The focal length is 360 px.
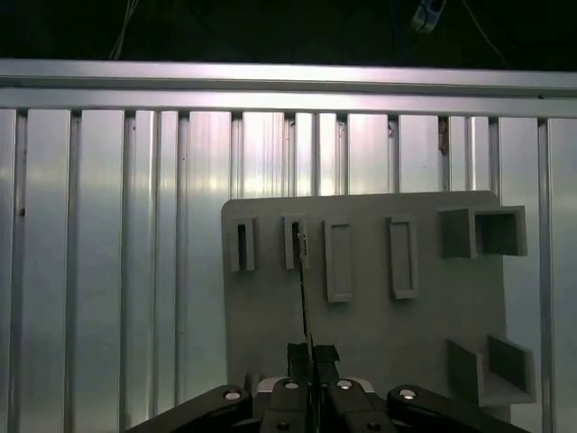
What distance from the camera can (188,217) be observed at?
0.871 feet

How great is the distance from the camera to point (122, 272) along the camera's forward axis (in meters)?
0.26

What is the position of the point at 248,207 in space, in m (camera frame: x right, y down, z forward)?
(-0.028, -0.011, 0.259)

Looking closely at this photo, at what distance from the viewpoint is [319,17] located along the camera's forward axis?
3.651ft

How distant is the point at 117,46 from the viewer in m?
1.09

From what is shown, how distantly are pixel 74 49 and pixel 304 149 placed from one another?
116.0 centimetres

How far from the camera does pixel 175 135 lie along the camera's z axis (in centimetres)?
26.8

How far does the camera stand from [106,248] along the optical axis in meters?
0.26

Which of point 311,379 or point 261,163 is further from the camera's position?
point 261,163

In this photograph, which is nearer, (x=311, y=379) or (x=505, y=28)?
(x=311, y=379)

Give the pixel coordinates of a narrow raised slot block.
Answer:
[293,244]

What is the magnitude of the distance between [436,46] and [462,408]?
1.27 m

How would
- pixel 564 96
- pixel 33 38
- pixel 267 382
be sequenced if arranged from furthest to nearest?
pixel 33 38 > pixel 564 96 > pixel 267 382

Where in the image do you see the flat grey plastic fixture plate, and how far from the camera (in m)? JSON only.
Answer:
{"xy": [379, 335], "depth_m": 0.259}

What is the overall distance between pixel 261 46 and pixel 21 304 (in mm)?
1046

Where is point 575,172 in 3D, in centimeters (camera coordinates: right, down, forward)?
(22.8, -3.9, 27.8)

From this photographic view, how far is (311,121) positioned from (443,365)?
0.21 m

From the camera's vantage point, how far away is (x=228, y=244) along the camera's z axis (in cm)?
26.0

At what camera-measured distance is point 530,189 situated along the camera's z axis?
0.906 ft

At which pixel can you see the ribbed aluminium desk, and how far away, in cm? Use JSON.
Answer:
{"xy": [109, 226], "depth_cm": 26.3}
